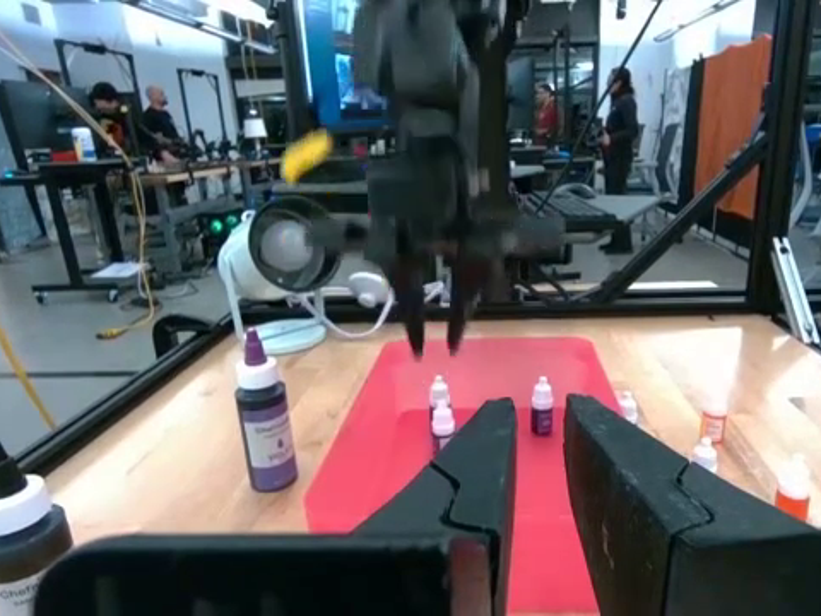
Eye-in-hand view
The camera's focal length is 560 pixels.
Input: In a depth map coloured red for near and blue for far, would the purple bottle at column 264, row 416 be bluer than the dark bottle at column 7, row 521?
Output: yes
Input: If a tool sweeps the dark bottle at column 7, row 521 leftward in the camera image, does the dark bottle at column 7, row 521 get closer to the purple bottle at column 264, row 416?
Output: no
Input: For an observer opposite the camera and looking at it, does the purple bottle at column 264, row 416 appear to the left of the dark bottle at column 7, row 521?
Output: yes
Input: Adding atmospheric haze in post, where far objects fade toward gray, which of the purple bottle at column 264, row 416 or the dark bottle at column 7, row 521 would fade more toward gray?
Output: the purple bottle
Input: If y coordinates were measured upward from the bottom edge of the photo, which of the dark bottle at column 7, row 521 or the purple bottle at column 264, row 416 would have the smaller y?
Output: the dark bottle
